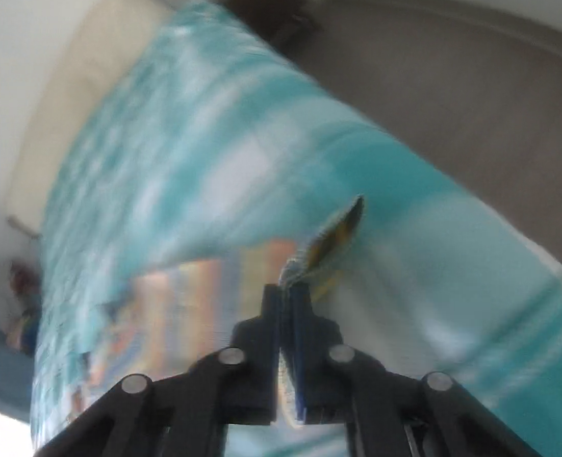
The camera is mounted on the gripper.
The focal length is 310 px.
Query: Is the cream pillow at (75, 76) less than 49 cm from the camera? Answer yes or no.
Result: No
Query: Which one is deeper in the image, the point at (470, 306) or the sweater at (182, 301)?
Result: The sweater at (182, 301)
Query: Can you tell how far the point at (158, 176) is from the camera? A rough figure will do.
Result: 45 cm
